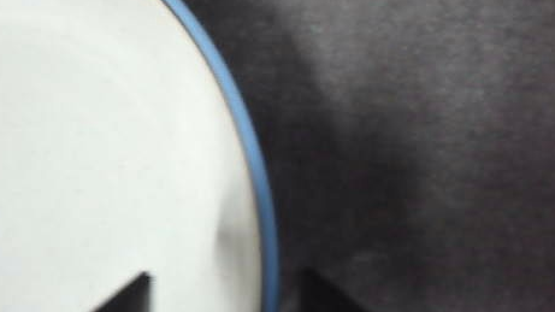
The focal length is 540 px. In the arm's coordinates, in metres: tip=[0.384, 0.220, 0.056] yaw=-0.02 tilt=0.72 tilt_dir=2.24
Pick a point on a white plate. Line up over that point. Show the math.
White plate: pixel (11, 174)
Going straight down, the gripper lands at: (235, 288)
Error right in the picture ≈ -0.086 m
Error up in the picture ≈ 0.032 m
Picture right, in the arm's axes = (cos(yaw), sin(yaw)) = (cos(-0.02), sin(-0.02)) = (1.000, -0.020)
Picture up, in the arm's axes = (-sin(yaw), cos(yaw)) = (0.020, 1.000)
Move = error right × picture right + error up × picture up = -0.086 × (1.000, -0.020) + 0.032 × (0.020, 1.000) = (-0.085, 0.034) m
New position = tip + move = (0.384, 0.220) + (-0.085, 0.034) = (0.299, 0.254) m
Distance to move = √((-0.085)² + 0.034²) = 0.092 m
Already lined up (within 0.02 m)? 0.092 ≥ 0.02, so no
